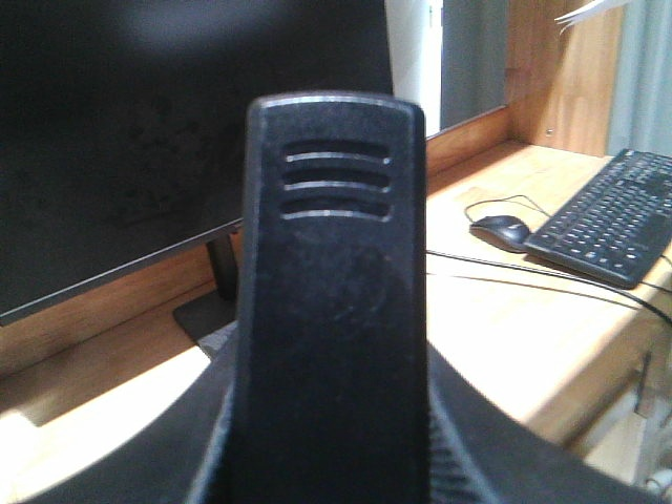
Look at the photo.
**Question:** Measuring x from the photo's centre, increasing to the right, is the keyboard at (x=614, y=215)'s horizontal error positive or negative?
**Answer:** positive

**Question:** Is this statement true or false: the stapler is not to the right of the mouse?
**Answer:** true

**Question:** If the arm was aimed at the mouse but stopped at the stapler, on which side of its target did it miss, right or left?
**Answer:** left

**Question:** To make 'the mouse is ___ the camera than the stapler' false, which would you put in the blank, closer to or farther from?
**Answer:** closer to

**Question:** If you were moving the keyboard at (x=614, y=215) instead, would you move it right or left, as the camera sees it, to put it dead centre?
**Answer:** left

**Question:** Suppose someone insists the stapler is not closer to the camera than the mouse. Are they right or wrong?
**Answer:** wrong

